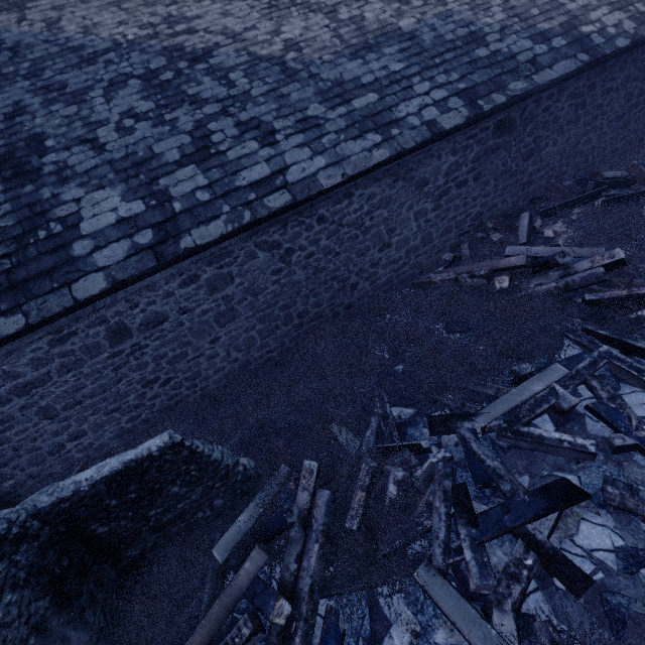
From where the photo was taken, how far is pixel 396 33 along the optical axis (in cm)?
671

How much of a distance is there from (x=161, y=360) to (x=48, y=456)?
2403mm

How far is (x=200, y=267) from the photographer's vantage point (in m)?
5.26

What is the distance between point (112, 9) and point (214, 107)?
3310 mm

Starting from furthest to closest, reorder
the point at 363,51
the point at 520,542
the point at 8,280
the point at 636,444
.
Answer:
1. the point at 363,51
2. the point at 8,280
3. the point at 636,444
4. the point at 520,542

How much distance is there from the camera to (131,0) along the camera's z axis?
6543 mm

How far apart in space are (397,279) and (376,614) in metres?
5.65

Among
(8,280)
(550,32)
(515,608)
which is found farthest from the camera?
(550,32)

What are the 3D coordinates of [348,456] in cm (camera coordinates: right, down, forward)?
(33, 173, 418)

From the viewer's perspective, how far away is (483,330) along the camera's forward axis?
4.95 metres

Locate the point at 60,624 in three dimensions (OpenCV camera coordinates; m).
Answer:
(-2.32, 2.68, 2.87)

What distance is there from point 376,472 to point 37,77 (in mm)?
8664

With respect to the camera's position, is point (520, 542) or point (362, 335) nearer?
point (520, 542)

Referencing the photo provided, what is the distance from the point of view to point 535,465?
141 inches

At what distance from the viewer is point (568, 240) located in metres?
6.25

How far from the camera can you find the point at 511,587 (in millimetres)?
2764

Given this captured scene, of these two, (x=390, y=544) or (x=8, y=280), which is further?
(x=8, y=280)

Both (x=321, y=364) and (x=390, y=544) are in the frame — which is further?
(x=321, y=364)

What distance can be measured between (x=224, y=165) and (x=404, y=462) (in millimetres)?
5298

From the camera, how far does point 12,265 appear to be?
4676mm

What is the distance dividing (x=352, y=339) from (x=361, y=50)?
228 inches

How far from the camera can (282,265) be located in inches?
230

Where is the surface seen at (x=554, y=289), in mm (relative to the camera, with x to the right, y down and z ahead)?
(3717, -524, 5160)
